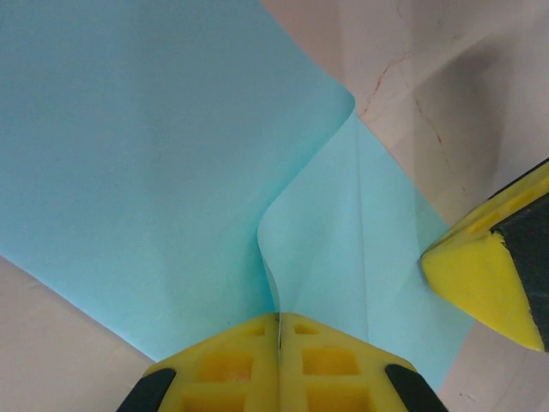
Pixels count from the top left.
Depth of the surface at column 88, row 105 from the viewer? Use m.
The depth is 0.086m.
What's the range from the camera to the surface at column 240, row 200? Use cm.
Approximately 10.0cm.
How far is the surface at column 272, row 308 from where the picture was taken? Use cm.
10.2cm from the camera.
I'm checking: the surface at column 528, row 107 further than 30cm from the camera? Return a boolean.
false
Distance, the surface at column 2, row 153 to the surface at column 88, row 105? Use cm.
It comes to 2.2cm.
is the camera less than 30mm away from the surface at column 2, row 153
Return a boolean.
false
